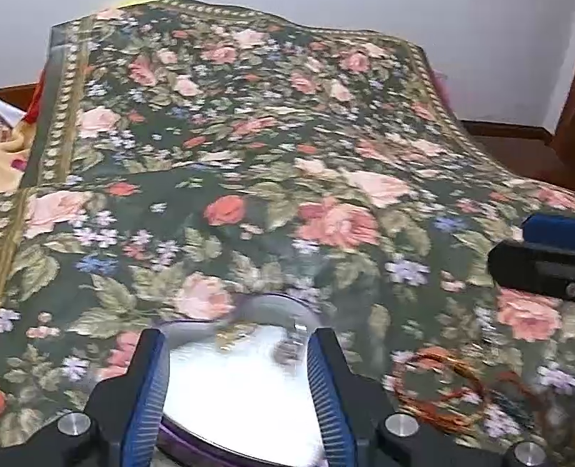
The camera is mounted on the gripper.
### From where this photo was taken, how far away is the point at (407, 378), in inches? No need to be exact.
10

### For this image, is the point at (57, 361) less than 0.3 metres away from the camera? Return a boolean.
True

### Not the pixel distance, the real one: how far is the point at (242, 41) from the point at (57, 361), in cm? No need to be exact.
69

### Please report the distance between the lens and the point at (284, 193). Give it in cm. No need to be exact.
32

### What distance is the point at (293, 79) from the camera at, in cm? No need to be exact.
69

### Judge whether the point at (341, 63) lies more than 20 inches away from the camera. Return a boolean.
True

